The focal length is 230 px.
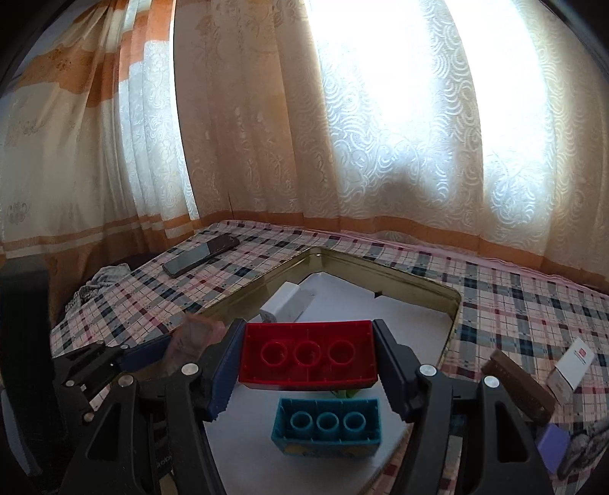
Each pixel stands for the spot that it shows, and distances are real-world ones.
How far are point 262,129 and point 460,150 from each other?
1.253 ft

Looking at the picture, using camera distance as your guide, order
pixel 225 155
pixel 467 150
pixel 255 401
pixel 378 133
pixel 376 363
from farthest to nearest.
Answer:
pixel 225 155 → pixel 378 133 → pixel 467 150 → pixel 255 401 → pixel 376 363

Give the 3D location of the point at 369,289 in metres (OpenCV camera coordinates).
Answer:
(0.075, 0.033, 0.277)

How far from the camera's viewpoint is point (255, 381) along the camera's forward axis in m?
0.098

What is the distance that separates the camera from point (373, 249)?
0.390 m

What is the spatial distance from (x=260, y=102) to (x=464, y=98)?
37.8cm

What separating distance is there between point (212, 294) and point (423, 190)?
37.9 centimetres

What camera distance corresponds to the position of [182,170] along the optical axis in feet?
1.828

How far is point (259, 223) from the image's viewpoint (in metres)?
0.548

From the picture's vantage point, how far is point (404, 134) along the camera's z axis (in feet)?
1.059

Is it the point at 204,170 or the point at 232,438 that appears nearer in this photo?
the point at 232,438

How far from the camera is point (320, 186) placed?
17.14 inches

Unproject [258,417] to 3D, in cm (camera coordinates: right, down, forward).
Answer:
(-4.0, 12.5, 15.5)

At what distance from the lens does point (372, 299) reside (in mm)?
263

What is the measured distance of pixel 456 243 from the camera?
0.353 metres

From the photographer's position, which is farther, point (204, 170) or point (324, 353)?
point (204, 170)

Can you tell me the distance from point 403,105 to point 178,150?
569 millimetres

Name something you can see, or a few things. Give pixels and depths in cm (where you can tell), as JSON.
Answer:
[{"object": "brown bar", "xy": [518, 385]}, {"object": "small white box", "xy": [571, 366]}, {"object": "blue brick", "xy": [327, 427], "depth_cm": 11.6}, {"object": "crumpled cloth", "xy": [99, 282]}, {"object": "red brick", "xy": [308, 354], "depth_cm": 10.5}]
